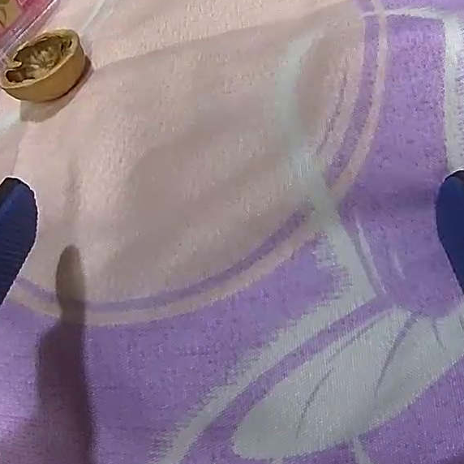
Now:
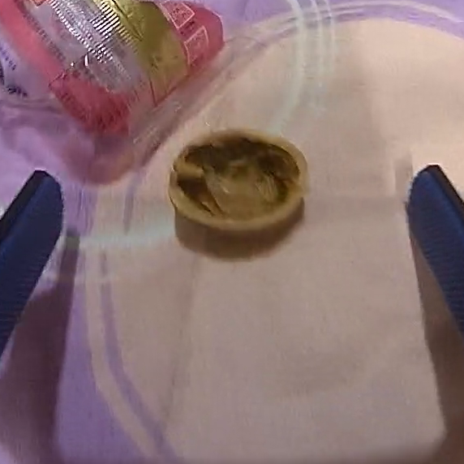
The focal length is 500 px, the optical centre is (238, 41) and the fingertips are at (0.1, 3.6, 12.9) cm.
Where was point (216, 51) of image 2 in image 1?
out of view
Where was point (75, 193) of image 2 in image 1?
out of view
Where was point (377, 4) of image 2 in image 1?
out of view
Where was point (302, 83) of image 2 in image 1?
[103, 0]
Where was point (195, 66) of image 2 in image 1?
[27, 6]
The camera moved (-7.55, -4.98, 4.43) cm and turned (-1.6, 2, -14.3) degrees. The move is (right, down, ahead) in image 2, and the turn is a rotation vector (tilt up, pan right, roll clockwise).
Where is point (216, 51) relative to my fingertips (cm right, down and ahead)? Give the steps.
Same point in image 1: out of view, so can't triangulate
Estimated depth ≈ 15.4 cm
Right of the camera = (x - centre x) × depth / focal length = (216 - 238) × 15.4 / 500 = -0.7 cm
Down from the camera = (y - centre y) × depth / focal length = (51 - 41) × 15.4 / 500 = 0.3 cm
Offset = (right, down, depth) - fingertips = (-0.7, 0.3, 15.4) - (0.1, 3.6, 12.9) = (-0.8, -3.3, 2.5) cm
Between the fingers? no
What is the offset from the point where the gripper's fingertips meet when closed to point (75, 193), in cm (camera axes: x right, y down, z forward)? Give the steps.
Same point in image 1: out of view, so can't triangulate
Estimated depth ≈ 13.6 cm
Right of the camera ≈ -4.8 cm
Down from the camera ≈ 4.5 cm
Offset = (right, down, depth) - fingertips = (-4.8, 4.5, 13.6) - (0.1, 3.6, 12.9) = (-4.9, 0.9, 0.7) cm
Between the fingers? maybe
